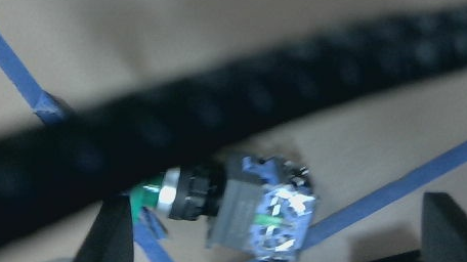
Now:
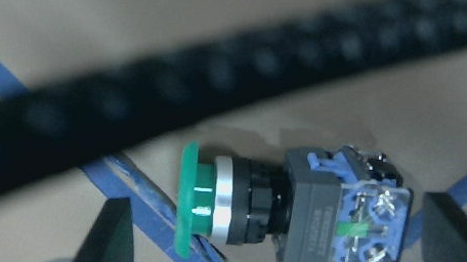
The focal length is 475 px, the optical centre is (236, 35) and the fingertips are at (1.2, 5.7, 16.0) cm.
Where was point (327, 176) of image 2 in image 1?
[253, 177]
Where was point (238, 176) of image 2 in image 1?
[185, 166]
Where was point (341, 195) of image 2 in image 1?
[262, 193]
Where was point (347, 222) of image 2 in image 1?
[264, 215]
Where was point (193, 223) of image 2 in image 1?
[143, 197]
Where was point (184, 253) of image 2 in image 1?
[134, 222]
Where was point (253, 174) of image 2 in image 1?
[197, 166]
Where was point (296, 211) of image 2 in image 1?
[225, 200]
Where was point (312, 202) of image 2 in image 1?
[238, 195]
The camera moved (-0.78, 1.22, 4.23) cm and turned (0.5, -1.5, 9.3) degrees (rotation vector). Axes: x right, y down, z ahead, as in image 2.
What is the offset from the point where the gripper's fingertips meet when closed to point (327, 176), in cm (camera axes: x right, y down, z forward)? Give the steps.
In image 1: (253, 177)
Lens distortion: small
With the camera's turn undone = (253, 177) rotated by (-0.5, 1.5, -9.3) degrees = (289, 176)
Disparity in x = 289 - 327 = -38 px
Pixels from centre = 289 - 236 = 53 px
Depth = (focal length * move right - pixels from centre * move ahead) / disparity = (475 * (-0.78) - 53 * 4.23) / (-38) = (-370.5 - 224.19) / (-38) = -594.69 / (-38) = 15.6 cm
Right of the camera = (x - centre x) * depth / focal length = (327 - 236) * 15.6 / 475 = 3.0 cm
Down from the camera = (y - centre y) * depth / focal length = (176 - 35) * 15.6 / 475 = 4.6 cm
Offset = (right, down, depth) - fingertips = (3.0, 4.6, 15.6) - (1.2, 5.7, 16.0) = (1.8, -1.1, -0.4) cm
If I closed now, would that point be between the fingertips? maybe
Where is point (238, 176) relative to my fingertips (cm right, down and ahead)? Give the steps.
In image 1: (185, 166)
Lens distortion: small
With the camera's turn undone = (185, 166) rotated by (-0.5, 1.5, -9.3) degrees = (220, 176)
Disparity in x = 220 - 238 = -18 px
Pixels from centre = 220 - 236 = -16 px
Depth = (focal length * move right - pixels from centre * move ahead) / disparity = (475 * (-0.78) - (-16) * 4.23) / (-18) = (-370.5 - (-67.68)) / (-18) = -302.82 / (-18) = 16.8 cm
Right of the camera = (x - centre x) * depth / focal length = (238 - 236) * 16.8 / 475 = 0.1 cm
Down from the camera = (y - centre y) * depth / focal length = (176 - 35) * 16.8 / 475 = 5.0 cm
Offset = (right, down, depth) - fingertips = (0.1, 5.0, 16.8) - (1.2, 5.7, 16.0) = (-1.1, -0.7, 0.8) cm
If I closed now, would that point be between the fingertips? maybe
